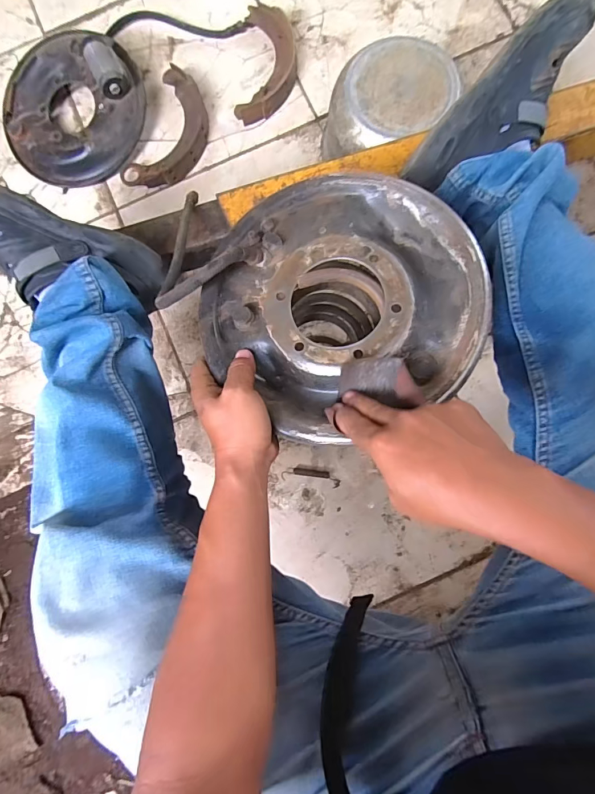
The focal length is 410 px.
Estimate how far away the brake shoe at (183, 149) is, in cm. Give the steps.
Edge pixels: (180, 68), (129, 187)
Actual span across the line of sight ≈ 23.1 cm
Span in the image = √((180 - 129)² + (187 - 68)²) = 129 px
Depth = focal length × actual span / span in the image = 410 × 23.1 / 129 = 73.4 cm
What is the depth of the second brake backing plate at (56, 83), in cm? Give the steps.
Edge pixels: (71, 30), (71, 188)
Actual span across the line of sight ≈ 28.1 cm
Span in the image = 188 - 30 = 158 px
Depth = focal length × actual span / span in the image = 410 × 28.1 / 158 = 72.9 cm
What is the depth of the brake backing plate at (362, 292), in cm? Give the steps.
Edge pixels: (199, 309), (491, 309)
Actual span across the line of sight ≈ 27.9 cm
Span in the image = 491 - 199 = 292 px
Depth = focal length × actual span / span in the image = 410 × 27.9 / 292 = 39.2 cm
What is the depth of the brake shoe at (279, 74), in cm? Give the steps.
Edge pixels: (265, 4), (249, 125)
Actual span across the line of sight ≈ 22.1 cm
Span in the image = √((265 - 249)² + (125 - 4)²) = 122 px
Depth = focal length × actual span / span in the image = 410 × 22.1 / 122 = 74.3 cm
